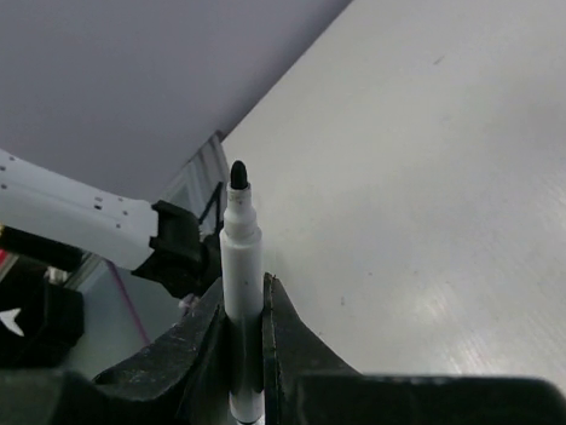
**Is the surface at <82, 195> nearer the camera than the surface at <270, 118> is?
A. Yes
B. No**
A

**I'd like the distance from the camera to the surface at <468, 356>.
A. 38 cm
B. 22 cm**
A

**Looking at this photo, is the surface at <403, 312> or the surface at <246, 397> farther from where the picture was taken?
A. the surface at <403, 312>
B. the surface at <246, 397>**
A

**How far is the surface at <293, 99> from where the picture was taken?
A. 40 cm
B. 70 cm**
B

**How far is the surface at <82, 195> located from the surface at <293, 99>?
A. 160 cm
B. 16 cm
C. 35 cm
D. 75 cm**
C

